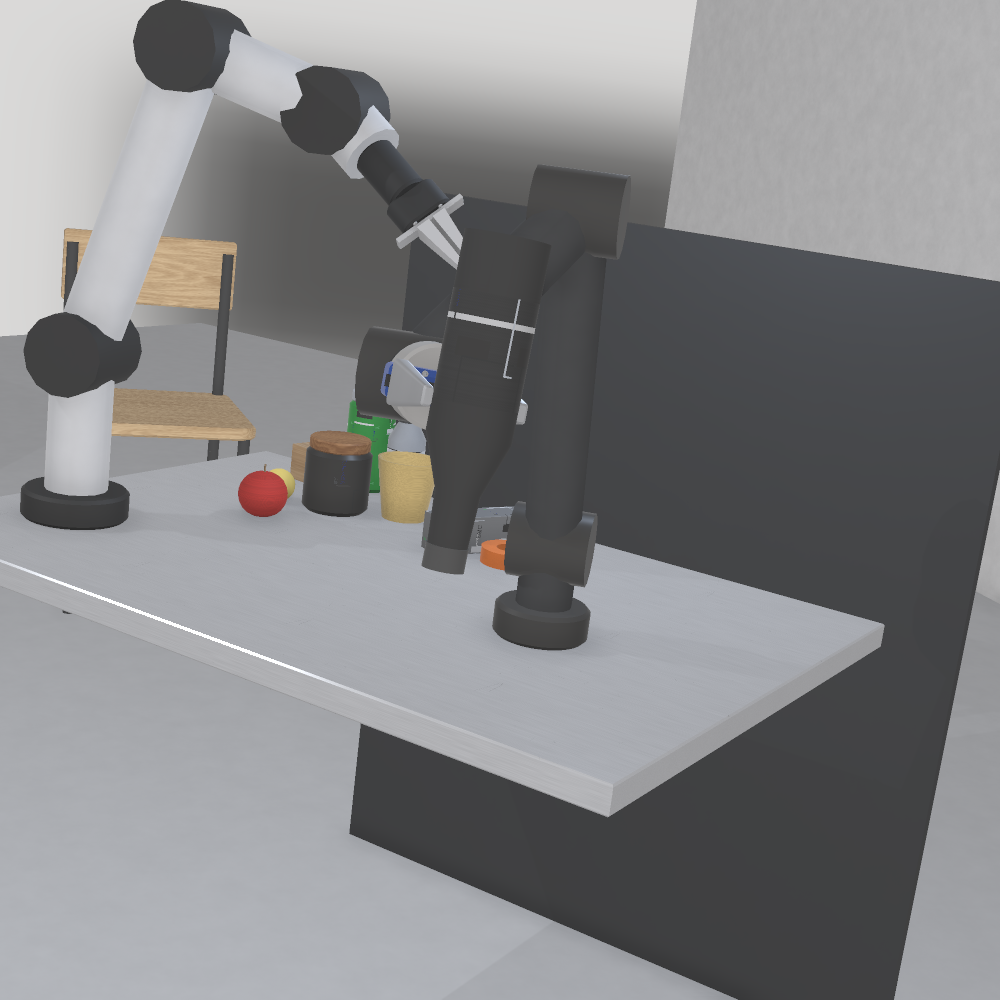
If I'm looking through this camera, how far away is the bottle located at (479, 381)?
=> 1.05m
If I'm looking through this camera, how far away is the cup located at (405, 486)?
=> 2.01m
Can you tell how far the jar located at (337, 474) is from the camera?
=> 2.01m
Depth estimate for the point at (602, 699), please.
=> 1.50m
